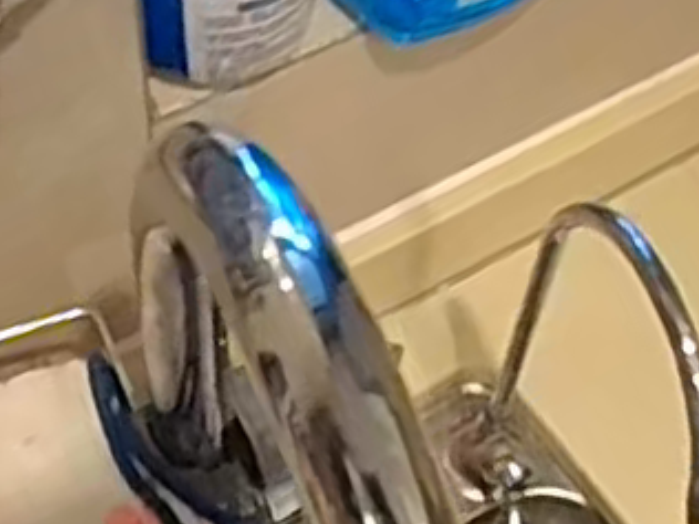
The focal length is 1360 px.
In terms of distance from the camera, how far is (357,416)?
0.254m

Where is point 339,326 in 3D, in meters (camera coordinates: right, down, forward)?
(-0.002, 0.012, 0.263)

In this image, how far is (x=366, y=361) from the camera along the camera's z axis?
0.259 meters

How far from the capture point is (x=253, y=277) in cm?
27.1

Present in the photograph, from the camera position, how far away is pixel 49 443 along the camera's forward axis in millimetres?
468

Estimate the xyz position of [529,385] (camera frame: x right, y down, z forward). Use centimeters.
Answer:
(8.6, 5.9, 64.6)

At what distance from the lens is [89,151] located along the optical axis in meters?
0.490

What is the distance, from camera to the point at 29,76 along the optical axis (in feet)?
1.472

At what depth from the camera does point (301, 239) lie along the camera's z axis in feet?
0.904

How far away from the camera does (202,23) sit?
473 mm

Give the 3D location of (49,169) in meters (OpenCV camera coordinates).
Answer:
(-0.106, -0.033, 0.485)

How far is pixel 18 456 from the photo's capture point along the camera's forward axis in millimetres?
465
